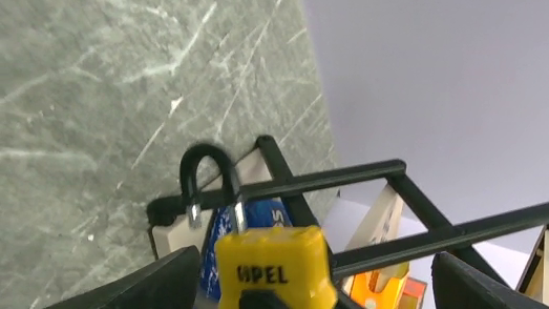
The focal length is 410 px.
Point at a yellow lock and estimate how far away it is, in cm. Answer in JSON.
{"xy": [281, 260], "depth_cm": 16.1}
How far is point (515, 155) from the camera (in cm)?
74.0
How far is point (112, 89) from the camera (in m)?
0.366
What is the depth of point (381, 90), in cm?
73.1
